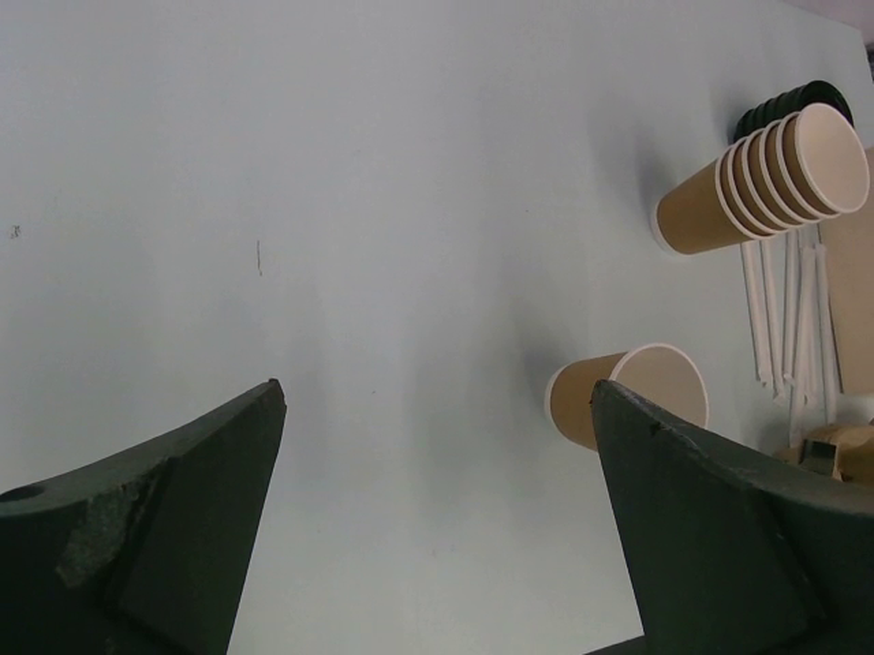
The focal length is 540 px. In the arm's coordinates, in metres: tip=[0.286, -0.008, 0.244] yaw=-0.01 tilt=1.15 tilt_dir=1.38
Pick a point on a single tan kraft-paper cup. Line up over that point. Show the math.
Single tan kraft-paper cup: at (664, 377)
Going straight down, the gripper lands at: (307, 432)
Error right in the image: about 0.242 m
Error up in the image: about 0.038 m
Image right, in the arm's axes = (cos(yaw), sin(yaw)) = (cos(-0.01), sin(-0.01)) = (1.000, -0.010)
Image up, in the arm's axes = (-sin(yaw), cos(yaw)) = (0.010, 1.000)
Move = error right * image right + error up * image up = 0.242 * (1.000, -0.010) + 0.038 * (0.010, 1.000) = (0.242, 0.036) m
New position = tip + move = (0.286, -0.008) + (0.242, 0.036) = (0.528, 0.028) m
Distance to move = sqrt(0.242^2 + 0.036^2) = 0.245 m
Lined up to begin with (within 0.02 m)? 0.245 >= 0.02, so no
